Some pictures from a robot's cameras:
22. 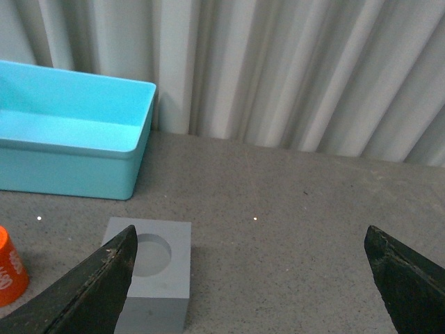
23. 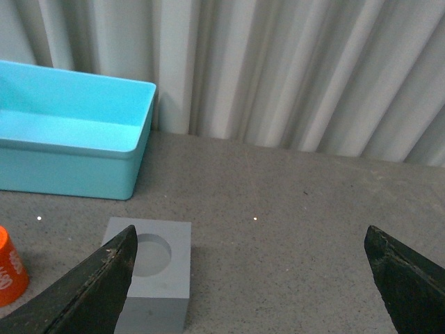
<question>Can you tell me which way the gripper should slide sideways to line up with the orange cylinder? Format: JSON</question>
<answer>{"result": "left"}</answer>
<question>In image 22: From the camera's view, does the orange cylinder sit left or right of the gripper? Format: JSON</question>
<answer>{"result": "left"}</answer>
